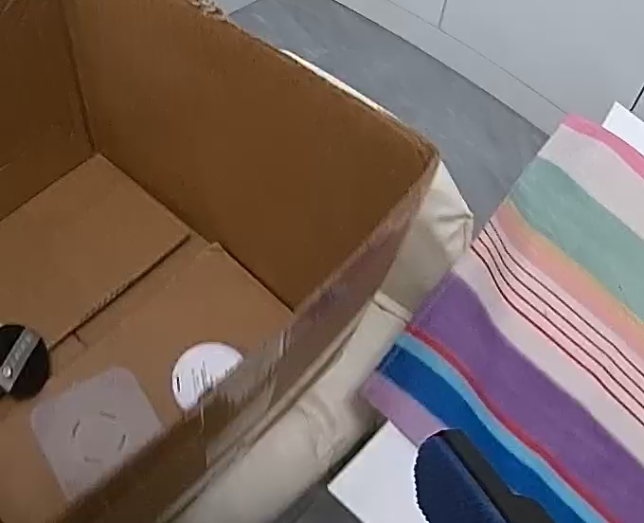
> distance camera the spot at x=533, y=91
It's about 1.192 metres away.
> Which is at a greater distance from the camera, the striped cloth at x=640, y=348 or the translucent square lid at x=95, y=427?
The striped cloth is the farther one.
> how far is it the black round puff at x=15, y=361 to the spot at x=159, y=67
It comes to 0.220 metres.
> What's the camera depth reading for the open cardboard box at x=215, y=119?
Somewhere near 0.355 metres.
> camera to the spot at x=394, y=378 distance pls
It's about 0.388 metres away.
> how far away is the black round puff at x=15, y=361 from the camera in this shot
Roughly 0.349 metres from the viewpoint.
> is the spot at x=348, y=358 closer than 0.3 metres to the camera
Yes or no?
No.
